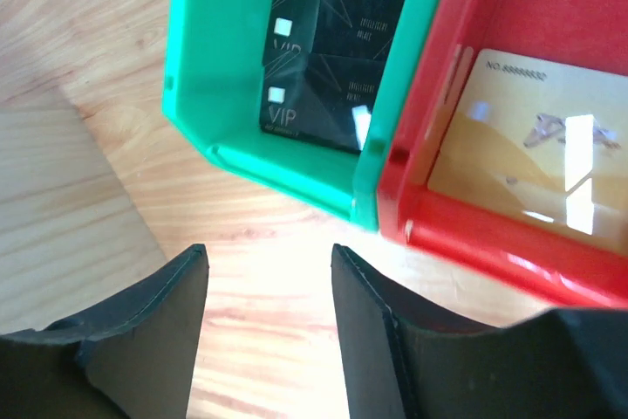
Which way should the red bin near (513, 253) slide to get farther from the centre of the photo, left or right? right
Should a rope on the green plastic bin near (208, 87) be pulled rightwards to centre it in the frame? yes
